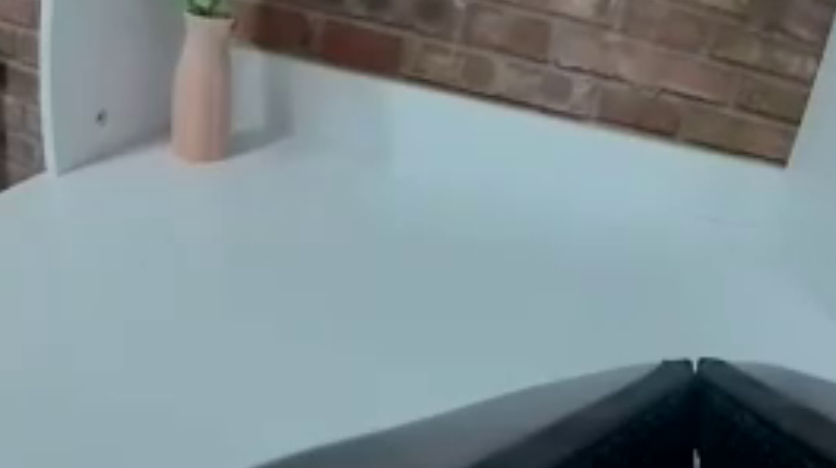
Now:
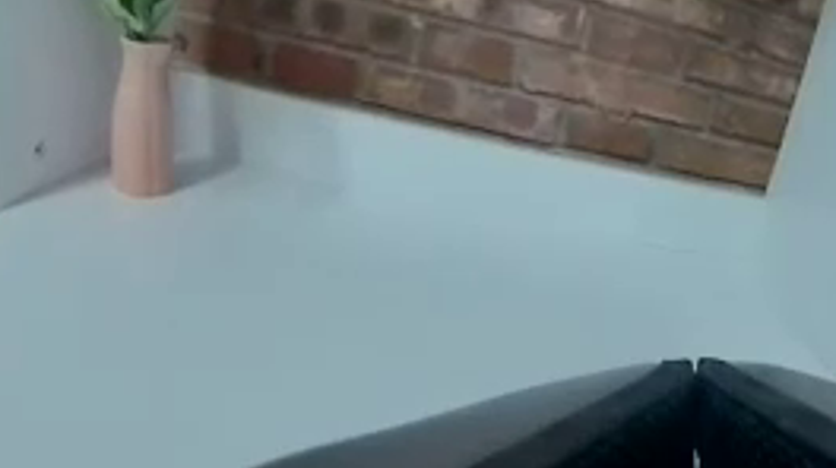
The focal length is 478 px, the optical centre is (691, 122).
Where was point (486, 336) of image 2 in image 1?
[530, 285]
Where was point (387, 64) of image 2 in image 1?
[432, 42]
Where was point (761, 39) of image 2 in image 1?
[784, 20]
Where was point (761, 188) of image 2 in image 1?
[782, 161]
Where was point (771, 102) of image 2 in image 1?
[792, 80]
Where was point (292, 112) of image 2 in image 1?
[343, 85]
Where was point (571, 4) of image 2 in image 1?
out of view
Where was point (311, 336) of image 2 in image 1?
[373, 282]
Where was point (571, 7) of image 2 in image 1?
out of view
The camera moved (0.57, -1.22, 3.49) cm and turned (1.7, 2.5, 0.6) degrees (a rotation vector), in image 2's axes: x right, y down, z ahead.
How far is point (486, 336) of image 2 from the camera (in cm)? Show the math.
Match in image 1: (530, 285)
Lens distortion: too large to triangulate
Depth: about 30.3 cm
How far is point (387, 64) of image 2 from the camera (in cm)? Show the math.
Match in image 1: (432, 42)
Lens distortion: too large to triangulate
Depth: about 48.9 cm
